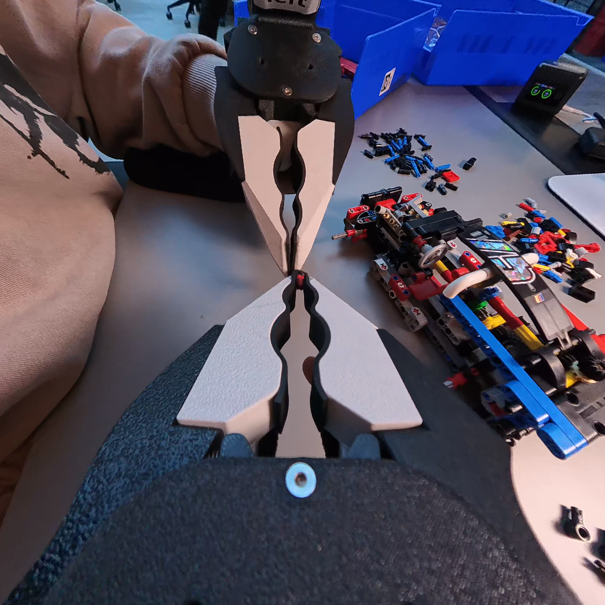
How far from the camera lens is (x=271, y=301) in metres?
0.110

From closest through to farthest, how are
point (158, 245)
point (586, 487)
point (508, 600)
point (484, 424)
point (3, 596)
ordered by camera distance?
point (508, 600) → point (484, 424) → point (3, 596) → point (586, 487) → point (158, 245)

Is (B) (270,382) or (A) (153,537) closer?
(A) (153,537)

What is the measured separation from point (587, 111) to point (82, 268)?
345.3 centimetres

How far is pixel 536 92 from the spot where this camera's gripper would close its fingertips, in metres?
0.627

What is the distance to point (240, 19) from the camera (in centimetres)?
125.7

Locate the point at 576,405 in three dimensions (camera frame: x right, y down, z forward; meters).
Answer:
(0.149, 0.056, 0.138)

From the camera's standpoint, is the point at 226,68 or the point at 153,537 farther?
the point at 226,68

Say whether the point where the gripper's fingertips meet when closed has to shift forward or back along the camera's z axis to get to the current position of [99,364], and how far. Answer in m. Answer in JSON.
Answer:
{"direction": "forward", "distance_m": 0.028}

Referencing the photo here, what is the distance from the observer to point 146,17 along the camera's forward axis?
291.4 centimetres

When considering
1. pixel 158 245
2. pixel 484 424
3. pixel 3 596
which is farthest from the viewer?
pixel 158 245

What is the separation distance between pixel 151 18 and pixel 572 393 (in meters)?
4.742

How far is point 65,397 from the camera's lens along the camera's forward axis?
0.168 metres

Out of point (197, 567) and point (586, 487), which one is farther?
point (586, 487)

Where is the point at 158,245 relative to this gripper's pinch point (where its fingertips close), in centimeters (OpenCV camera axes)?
(-13.8, -4.0, 9.1)

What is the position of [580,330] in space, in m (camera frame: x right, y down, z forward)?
(0.171, 0.017, 0.156)

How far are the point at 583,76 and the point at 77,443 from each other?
79.5cm

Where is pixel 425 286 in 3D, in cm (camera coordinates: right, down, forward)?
(10.0, -1.3, 20.7)

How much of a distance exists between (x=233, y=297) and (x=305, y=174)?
0.113 meters

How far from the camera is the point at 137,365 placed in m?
0.182

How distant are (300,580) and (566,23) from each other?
82.4 centimetres

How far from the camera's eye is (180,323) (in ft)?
0.662

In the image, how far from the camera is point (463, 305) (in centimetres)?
17.0

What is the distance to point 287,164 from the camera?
0.677ft

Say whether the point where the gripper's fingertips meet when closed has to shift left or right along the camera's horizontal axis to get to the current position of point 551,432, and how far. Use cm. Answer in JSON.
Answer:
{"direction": "right", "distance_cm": 12.7}

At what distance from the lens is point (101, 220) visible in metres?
0.225

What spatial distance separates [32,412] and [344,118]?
0.865ft
